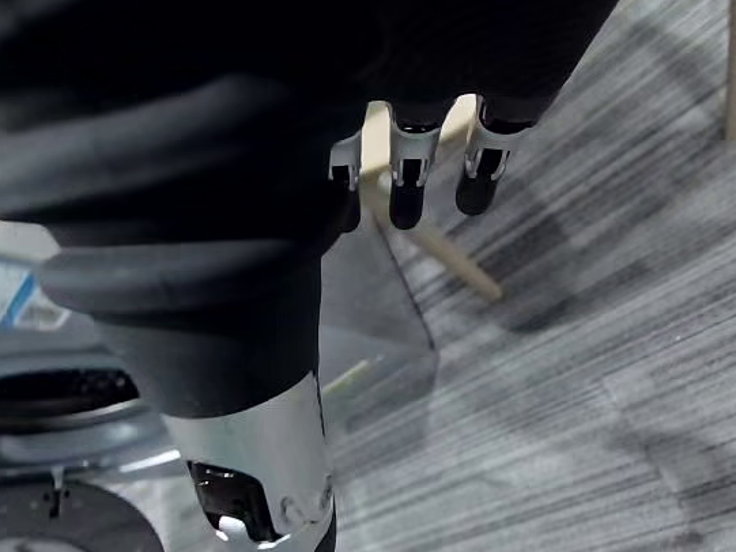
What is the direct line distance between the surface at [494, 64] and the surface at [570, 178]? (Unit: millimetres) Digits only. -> 624
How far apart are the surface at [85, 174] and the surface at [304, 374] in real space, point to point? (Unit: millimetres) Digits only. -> 42
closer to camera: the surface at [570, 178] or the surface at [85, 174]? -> surface at [85, 174]
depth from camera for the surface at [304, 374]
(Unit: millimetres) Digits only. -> 69
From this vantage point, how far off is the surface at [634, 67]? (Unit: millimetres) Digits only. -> 615
